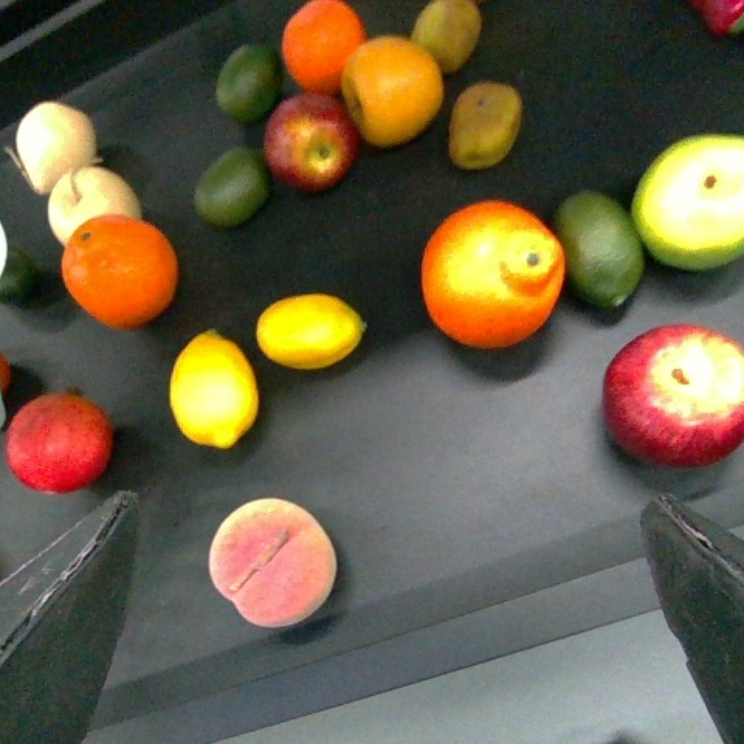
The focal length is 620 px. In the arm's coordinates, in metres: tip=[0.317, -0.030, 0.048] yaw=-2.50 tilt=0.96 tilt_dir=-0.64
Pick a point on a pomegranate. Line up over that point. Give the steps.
Pomegranate: at (58, 444)
Going straight down, the gripper lands at: (538, 597)
Gap right in the picture ≈ -0.325 m
Gap up in the picture ≈ 0.107 m
Picture right, in the arm's axes = (cos(yaw), sin(yaw)) = (cos(-2.50), sin(-2.50)) = (-0.801, -0.598)
Picture up, in the arm's axes = (-sin(yaw), cos(yaw)) = (0.598, -0.801)
Move = gap right × picture right + gap up × picture up = -0.325 × (-0.801, -0.598) + 0.107 × (0.598, -0.801) = (0.324, 0.109) m
New position = tip + move = (0.317, -0.030) + (0.324, 0.109) = (0.641, 0.079) m
Distance to move = √(0.324² + 0.109²) = 0.342 m
Lined up before moving (within 0.02 m)? 0.342 ≥ 0.02, so no
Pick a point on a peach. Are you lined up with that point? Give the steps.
Peach: at (273, 560)
Going straight down, the gripper lands at: (538, 597)
Gap right in the picture ≈ -0.147 m
Gap up in the picture ≈ 0.022 m
Picture right, in the arm's axes = (cos(yaw), sin(yaw)) = (cos(-2.50), sin(-2.50)) = (-0.801, -0.598)
Picture up, in the arm's axes = (-sin(yaw), cos(yaw)) = (0.598, -0.801)
Move = gap right × picture right + gap up × picture up = -0.147 × (-0.801, -0.598) + 0.022 × (0.598, -0.801) = (0.131, 0.070) m
New position = tip + move = (0.317, -0.030) + (0.131, 0.070) = (0.448, 0.040) m
Distance to move = √(0.131² + 0.070²) = 0.149 m
Lined up (within 0.02 m)? 0.149 ≥ 0.02, so no
